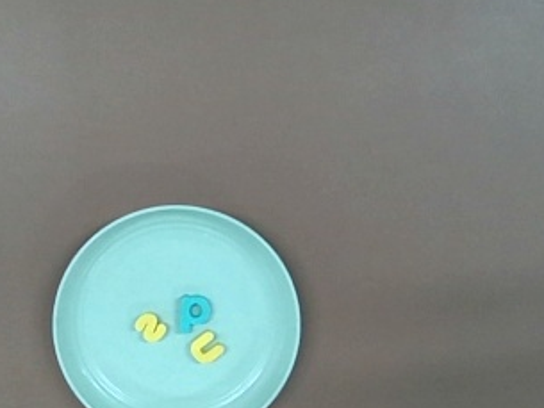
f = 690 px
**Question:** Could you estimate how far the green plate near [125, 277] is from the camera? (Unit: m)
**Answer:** About 0.551 metres.

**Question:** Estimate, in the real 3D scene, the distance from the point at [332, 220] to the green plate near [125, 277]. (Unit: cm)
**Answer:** About 17.5 centimetres.

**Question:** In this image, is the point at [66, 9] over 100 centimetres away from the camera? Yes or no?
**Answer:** No.

